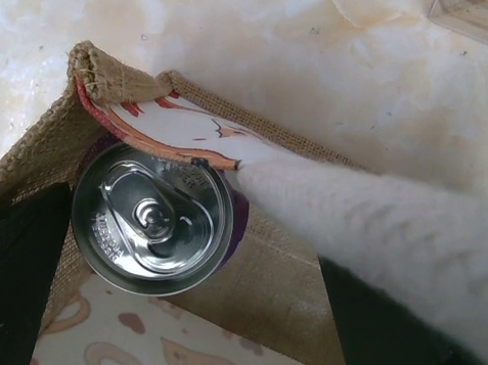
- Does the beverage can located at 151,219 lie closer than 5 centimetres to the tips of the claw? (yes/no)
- yes
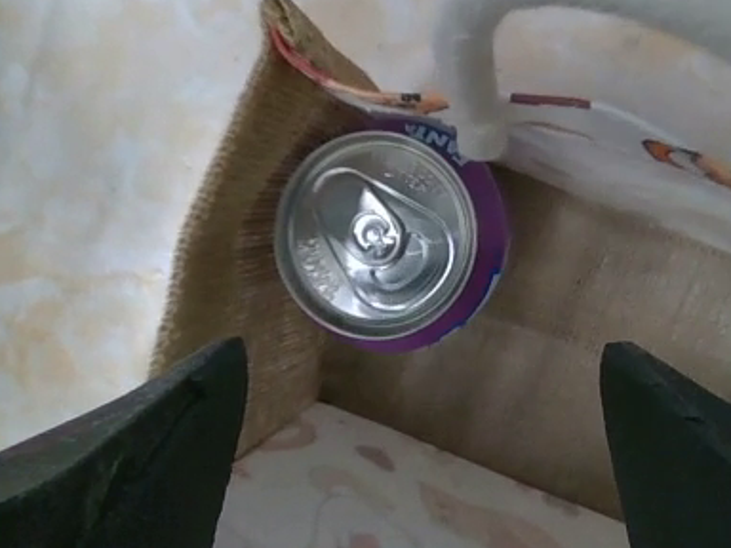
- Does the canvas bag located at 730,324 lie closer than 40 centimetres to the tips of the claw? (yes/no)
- yes
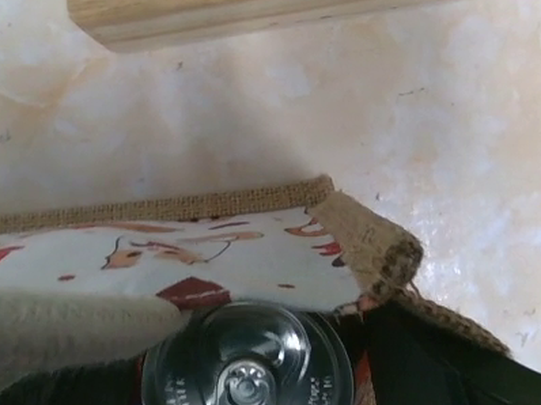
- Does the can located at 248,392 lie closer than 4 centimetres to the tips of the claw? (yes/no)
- yes
